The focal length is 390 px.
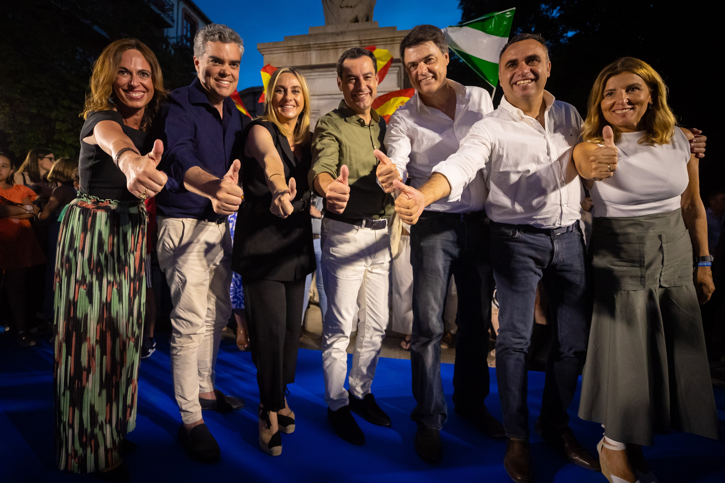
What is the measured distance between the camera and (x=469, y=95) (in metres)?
2.22

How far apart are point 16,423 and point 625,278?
3563mm

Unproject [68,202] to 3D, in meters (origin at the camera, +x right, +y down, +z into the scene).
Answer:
(-3.08, -0.41, 4.14)

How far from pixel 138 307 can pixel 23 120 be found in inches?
433

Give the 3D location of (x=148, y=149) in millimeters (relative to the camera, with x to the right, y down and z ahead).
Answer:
(-1062, -457, 1955)

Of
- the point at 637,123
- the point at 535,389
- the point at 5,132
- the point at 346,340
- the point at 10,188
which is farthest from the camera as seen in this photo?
the point at 5,132

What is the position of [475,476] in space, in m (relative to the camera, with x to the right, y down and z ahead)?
(0.56, 1.17, 1.97)

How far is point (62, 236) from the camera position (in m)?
1.87

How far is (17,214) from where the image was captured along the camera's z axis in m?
4.00

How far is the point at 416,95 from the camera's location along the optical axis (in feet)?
7.41

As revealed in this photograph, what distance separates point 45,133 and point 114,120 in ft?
37.6

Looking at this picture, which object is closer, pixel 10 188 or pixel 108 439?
pixel 108 439

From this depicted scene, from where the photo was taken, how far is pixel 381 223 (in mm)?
2328

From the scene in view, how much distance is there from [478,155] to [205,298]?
1.64 metres

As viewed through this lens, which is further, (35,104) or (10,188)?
(35,104)

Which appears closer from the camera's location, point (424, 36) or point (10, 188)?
point (424, 36)

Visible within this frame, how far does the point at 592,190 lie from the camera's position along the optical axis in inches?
76.1

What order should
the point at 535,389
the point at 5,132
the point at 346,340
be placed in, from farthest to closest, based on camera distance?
the point at 5,132
the point at 535,389
the point at 346,340

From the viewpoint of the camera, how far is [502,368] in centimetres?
198

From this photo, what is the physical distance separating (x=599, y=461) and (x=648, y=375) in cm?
55

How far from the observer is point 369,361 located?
2.44 metres

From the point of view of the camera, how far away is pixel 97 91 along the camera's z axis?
183cm

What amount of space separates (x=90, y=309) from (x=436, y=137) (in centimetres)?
195
